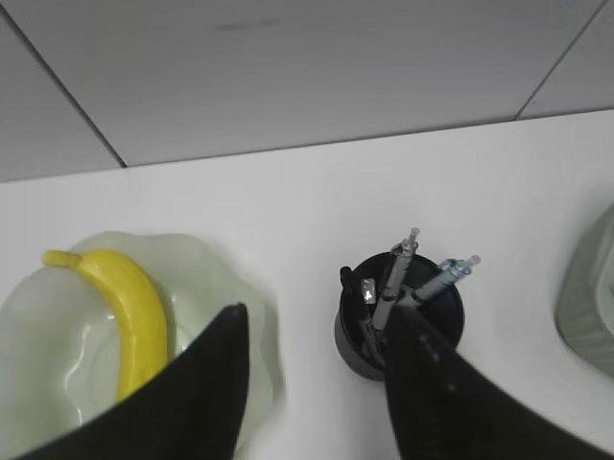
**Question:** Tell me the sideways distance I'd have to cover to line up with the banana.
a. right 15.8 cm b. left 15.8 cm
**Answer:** b

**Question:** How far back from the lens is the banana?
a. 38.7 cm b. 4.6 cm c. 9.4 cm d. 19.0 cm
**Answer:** a

